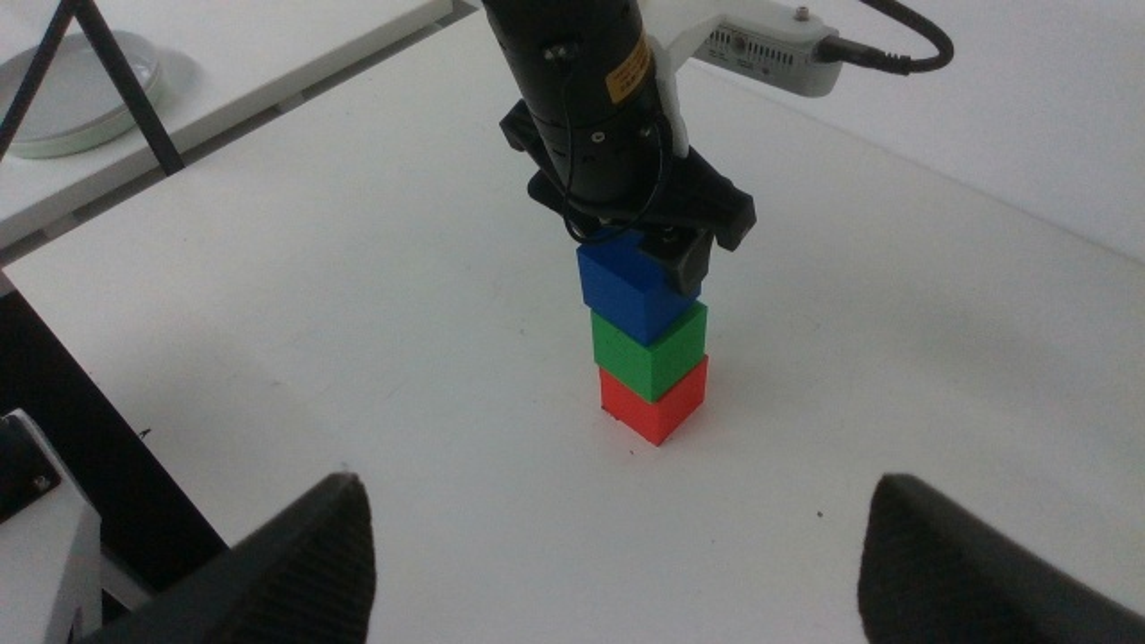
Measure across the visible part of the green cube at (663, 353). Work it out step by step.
Physical span ≈ 6.6 cm
Edge pixels: (596, 360), (703, 349)
Span in pixels = √((703 − 596)² + (360 − 349)²) = 108 px
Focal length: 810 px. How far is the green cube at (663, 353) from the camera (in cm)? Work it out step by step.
Depth = focal length × physical span ÷ span in pixels = 810 × 6.6 ÷ 108 = 49.5 cm
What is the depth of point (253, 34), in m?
0.90
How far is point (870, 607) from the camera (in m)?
0.12
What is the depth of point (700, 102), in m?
0.79
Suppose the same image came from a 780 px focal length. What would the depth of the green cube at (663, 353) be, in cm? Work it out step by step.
Depth = focal length × physical span ÷ span in pixels = 780 × 6.6 ÷ 108 = 47.7 cm
